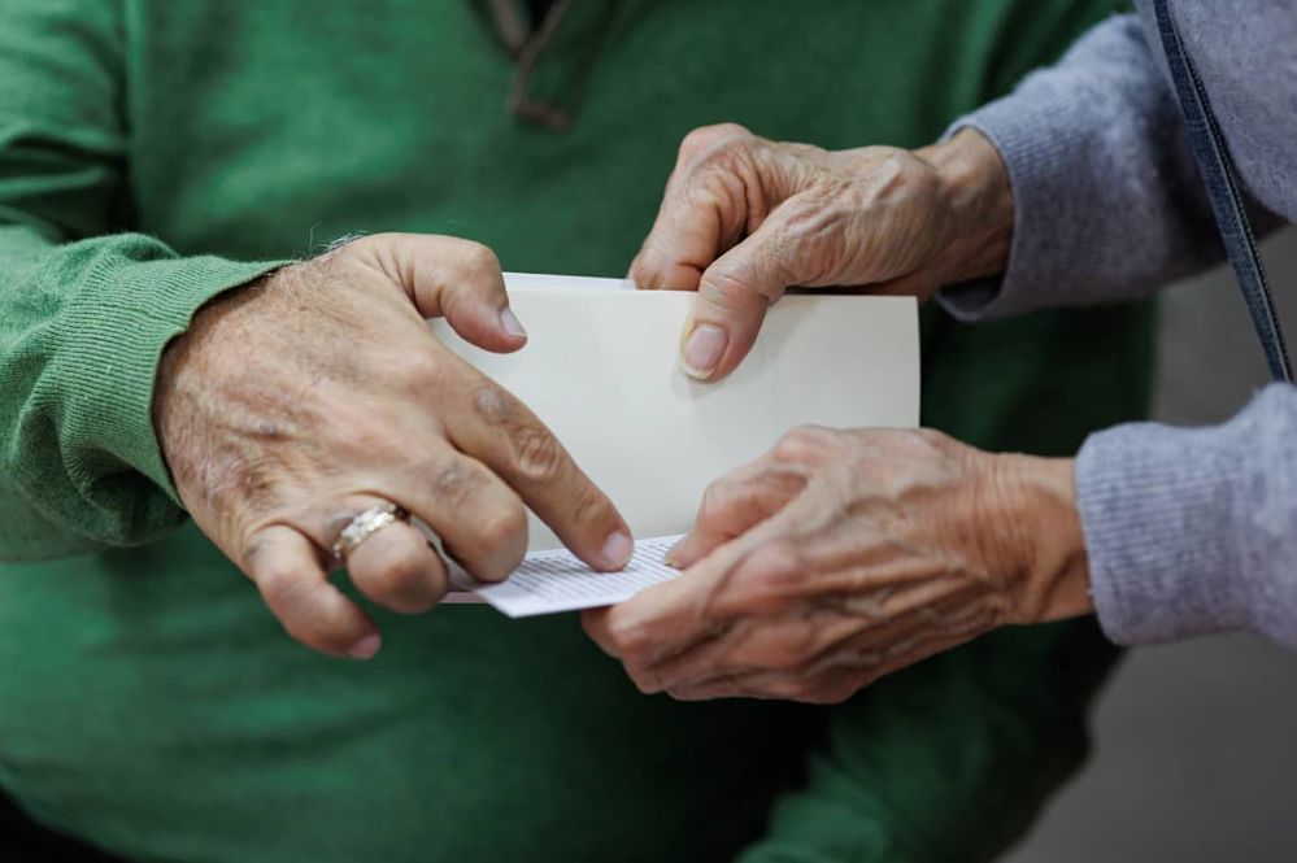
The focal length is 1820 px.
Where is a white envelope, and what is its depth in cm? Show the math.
Pixel: (680, 414)
Endpoints: (447, 344), (918, 375)
Size in the image = √((918 − 447)² + (375 − 344)²) = 472 px
Actual size ≈ 16.5 cm
Depth = focal length × actual size ÷ size in the image = 1820 × 16.5 ÷ 472 = 63.6 cm
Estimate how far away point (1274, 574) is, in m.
0.556
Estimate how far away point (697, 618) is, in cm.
58.4
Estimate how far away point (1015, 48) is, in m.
0.811
